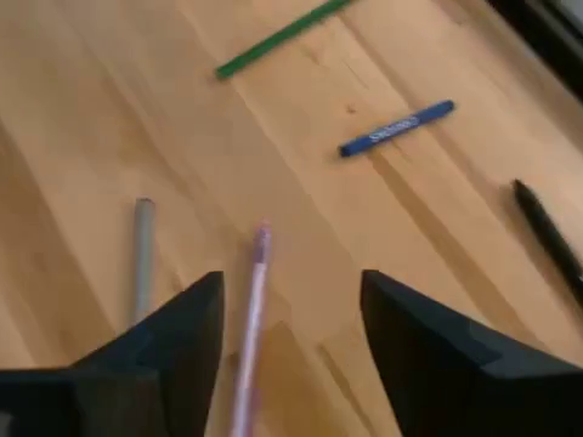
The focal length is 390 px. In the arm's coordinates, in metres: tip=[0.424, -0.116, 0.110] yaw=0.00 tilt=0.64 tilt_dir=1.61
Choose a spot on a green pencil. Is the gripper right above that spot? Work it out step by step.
Green pencil: at (282, 35)
Going straight down, the gripper lands at: (284, 309)
Offset right in the image ≈ 0.001 m
Offset up in the image ≈ 0.177 m
Image right, in the arm's axes = (cos(yaw), sin(yaw)) = (cos(0.00), sin(0.00)) = (1.000, 0.000)
Image up, in the arm's axes = (-sin(yaw), cos(yaw)) = (0.000, 1.000)
Move = offset right × image right + offset up × image up = 0.001 × (1.000, 0.000) + 0.177 × (0.000, 1.000) = (0.001, 0.177) m
Goal = tip + move = (0.424, -0.116) + (0.001, 0.177) = (0.425, 0.061) m
Distance to move = √(0.001² + 0.177²) = 0.177 m
Lined up (within 0.02 m)? 0.177 ≥ 0.02, so no
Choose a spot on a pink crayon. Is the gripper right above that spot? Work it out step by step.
Pink crayon: at (252, 308)
Going straight down, the gripper lands at: (284, 309)
Offset right in the image ≈ -0.018 m
Offset up in the image ≈ 0.000 m
Image right, in the arm's axes = (cos(yaw), sin(yaw)) = (cos(0.00), sin(0.00)) = (1.000, 0.000)
Image up, in the arm's axes = (-sin(yaw), cos(yaw)) = (0.000, 1.000)
Move = offset right × image right + offset up × image up = -0.018 × (1.000, 0.000) + 0.000 × (0.000, 1.000) = (-0.018, 0.000) m
Goal = tip + move = (0.424, -0.116) + (-0.018, 0.000) = (0.406, -0.116) m
Distance to move = √((-0.018)² + 0.000²) = 0.018 m
Lined up (within 0.02 m)? 0.018 < 0.02, so yes
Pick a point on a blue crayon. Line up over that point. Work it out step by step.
Blue crayon: at (396, 128)
Going straight down, the gripper lands at: (284, 309)
Offset right in the image ≈ 0.070 m
Offset up in the image ≈ 0.109 m
Image right, in the arm's axes = (cos(yaw), sin(yaw)) = (cos(0.00), sin(0.00)) = (1.000, 0.000)
Image up, in the arm's axes = (-sin(yaw), cos(yaw)) = (0.000, 1.000)
Move = offset right × image right + offset up × image up = 0.070 × (1.000, 0.000) + 0.109 × (0.000, 1.000) = (0.070, 0.109) m
Goal = tip + move = (0.424, -0.116) + (0.070, 0.109) = (0.494, -0.007) m
Distance to move = √(0.070² + 0.109²) = 0.130 m
Lined up already (within 0.02 m)? 0.130 ≥ 0.02, so no
